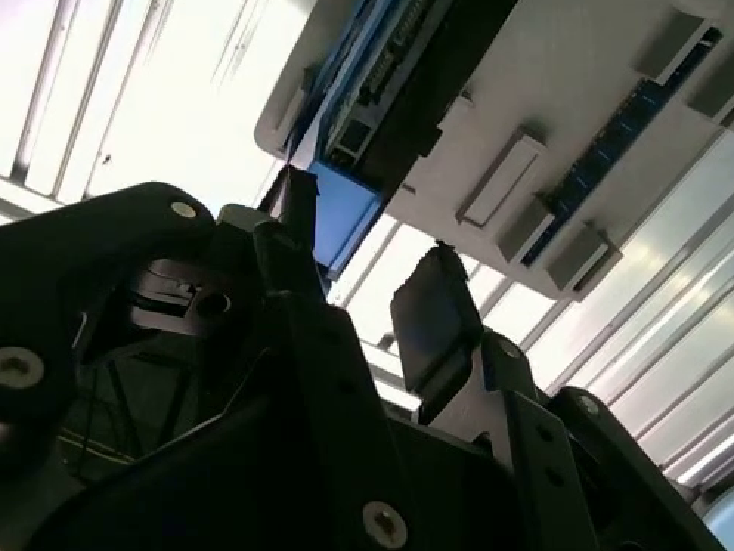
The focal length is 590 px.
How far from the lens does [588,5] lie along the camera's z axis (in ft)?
0.905

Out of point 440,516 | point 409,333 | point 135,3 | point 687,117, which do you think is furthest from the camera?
point 687,117

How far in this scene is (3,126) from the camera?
298 millimetres

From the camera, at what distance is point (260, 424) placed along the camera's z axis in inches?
3.09

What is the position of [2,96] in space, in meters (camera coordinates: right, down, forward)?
(-0.190, -0.094, 0.291)

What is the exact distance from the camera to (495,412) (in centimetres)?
10.0

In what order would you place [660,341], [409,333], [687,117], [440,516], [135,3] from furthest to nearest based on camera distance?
[660,341] → [687,117] → [135,3] → [409,333] → [440,516]

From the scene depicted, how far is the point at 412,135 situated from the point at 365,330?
0.233 metres

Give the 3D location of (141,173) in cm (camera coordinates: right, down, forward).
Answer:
(-12.5, -5.7, 31.6)

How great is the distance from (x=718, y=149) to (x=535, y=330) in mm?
142

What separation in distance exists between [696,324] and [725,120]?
147 mm

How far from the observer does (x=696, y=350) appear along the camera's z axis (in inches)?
15.43

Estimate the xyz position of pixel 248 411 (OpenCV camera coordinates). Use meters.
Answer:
(-0.016, 0.019, 0.080)

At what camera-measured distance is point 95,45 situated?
11.06 inches

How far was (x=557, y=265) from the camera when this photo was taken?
34.1 centimetres

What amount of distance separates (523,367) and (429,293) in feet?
0.107

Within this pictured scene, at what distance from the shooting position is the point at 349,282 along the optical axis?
0.358 meters

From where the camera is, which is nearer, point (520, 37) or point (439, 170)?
point (520, 37)

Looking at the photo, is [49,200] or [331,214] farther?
[49,200]

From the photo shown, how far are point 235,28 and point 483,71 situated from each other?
0.122 metres

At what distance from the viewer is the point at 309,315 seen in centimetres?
8.9

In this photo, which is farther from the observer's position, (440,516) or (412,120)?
(412,120)

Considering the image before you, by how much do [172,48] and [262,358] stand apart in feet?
0.803
